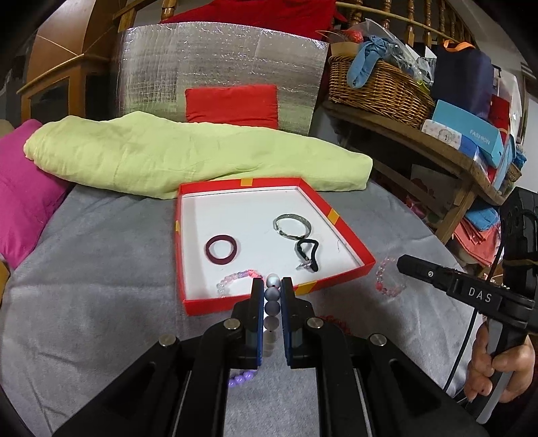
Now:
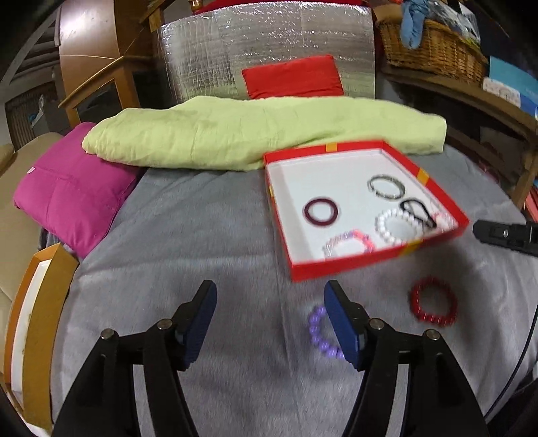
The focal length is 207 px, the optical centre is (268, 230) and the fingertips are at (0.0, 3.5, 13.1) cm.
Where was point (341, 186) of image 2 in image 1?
[248, 223]
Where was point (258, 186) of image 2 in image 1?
[170, 216]
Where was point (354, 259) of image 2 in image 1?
[242, 299]
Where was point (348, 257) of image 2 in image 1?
[239, 296]
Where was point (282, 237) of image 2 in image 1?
[181, 272]
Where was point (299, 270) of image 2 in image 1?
[192, 305]
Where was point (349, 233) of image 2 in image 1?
[244, 272]
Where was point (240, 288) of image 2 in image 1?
[143, 316]
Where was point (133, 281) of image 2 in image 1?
[55, 299]
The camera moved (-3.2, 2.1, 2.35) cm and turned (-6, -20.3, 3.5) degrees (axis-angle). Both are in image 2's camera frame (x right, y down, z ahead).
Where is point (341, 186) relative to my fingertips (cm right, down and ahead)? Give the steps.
In image 1: (248, 223)
Lens distortion: too large to triangulate
Depth ≈ 30.6 cm
Right of the camera ≈ 11.5 cm
Down from the camera ≈ -7.0 cm
From the fingertips = (right, down, depth) - fingertips = (11.5, -7.0, 30.6) - (0.0, 3.5, 13.1) = (11.5, -10.5, 17.5) cm
Between the fingers? no
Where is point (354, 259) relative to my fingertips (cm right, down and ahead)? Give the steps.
In image 1: (242, 299)
Lens distortion: too large to triangulate
Depth ≈ 18.9 cm
Right of the camera ≈ 8.5 cm
Down from the camera ≈ 2.9 cm
From the fingertips = (right, down, depth) - fingertips = (8.5, 2.9, 18.9) - (0.0, 3.5, 13.1) = (8.5, -0.6, 5.8) cm
Between the fingers? no
